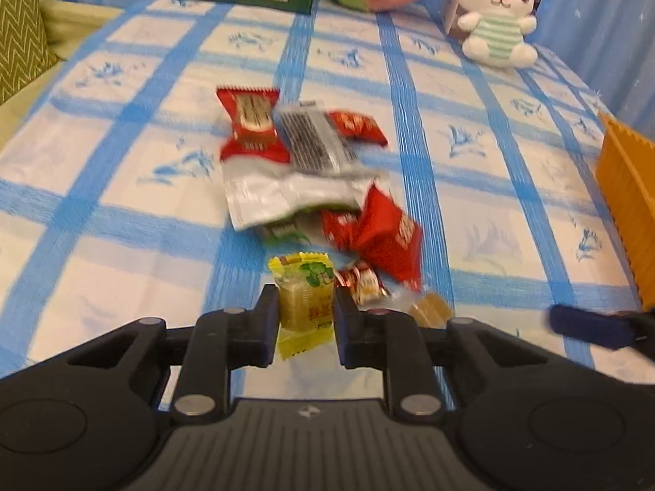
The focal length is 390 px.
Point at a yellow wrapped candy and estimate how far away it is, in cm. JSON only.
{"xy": [306, 301], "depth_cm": 14.7}
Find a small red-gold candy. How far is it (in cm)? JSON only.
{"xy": [363, 282], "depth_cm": 21.3}
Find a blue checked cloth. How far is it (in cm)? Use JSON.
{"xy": [112, 195], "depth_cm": 23.9}
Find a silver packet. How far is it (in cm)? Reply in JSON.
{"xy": [314, 140], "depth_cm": 28.1}
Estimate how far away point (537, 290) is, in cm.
24.5
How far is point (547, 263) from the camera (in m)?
0.265
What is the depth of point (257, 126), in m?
0.272
